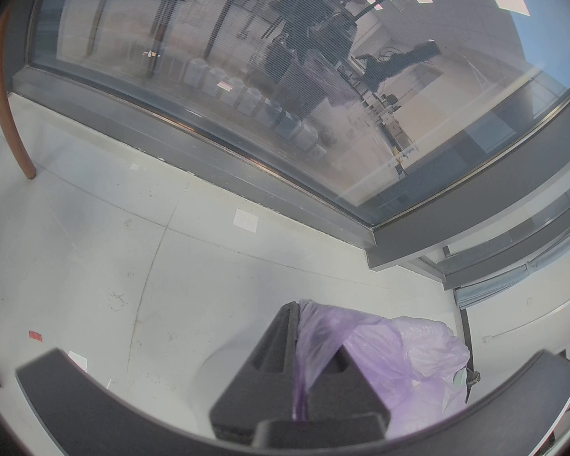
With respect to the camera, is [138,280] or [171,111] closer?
[138,280]

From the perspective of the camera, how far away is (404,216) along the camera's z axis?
55.2cm

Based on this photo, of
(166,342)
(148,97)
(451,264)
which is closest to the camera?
(166,342)

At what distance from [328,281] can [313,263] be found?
0.240ft

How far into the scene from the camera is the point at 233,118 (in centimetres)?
34.8

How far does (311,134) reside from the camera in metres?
0.373

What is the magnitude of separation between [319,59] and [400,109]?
0.663 ft

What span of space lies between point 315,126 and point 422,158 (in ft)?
1.025

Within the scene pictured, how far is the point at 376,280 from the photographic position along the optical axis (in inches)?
25.04

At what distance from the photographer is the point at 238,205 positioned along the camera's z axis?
1.379 ft

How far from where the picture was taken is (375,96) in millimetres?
272

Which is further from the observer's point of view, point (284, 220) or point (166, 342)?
point (284, 220)

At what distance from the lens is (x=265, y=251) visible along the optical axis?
0.414 metres

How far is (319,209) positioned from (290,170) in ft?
0.479

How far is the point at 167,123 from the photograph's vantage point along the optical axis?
324 millimetres

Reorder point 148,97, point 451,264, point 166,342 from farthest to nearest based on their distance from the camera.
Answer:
1. point 451,264
2. point 148,97
3. point 166,342

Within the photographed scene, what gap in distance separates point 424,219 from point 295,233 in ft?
1.422

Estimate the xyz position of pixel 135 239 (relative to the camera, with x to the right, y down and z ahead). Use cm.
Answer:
(-26.3, 2.4, 25.7)

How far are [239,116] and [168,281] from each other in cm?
36.1

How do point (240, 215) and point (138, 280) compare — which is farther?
point (240, 215)

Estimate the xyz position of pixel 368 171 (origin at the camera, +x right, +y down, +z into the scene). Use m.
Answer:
(0.232, -0.156, 0.446)

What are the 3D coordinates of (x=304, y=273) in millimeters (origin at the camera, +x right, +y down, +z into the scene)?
(49, 120, 451)

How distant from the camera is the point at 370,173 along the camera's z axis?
1.480ft
